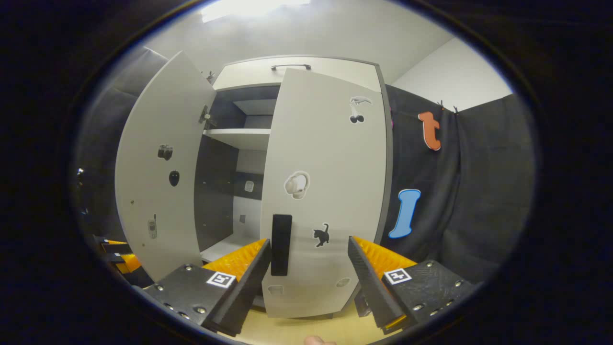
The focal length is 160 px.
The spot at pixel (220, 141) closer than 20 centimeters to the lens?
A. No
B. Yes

A

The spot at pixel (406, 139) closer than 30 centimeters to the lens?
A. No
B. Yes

A

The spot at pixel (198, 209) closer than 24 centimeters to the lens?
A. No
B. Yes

A

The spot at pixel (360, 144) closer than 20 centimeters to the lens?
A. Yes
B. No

B

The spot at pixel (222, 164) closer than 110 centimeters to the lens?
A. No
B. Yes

B

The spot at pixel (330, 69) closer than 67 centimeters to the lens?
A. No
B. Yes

B

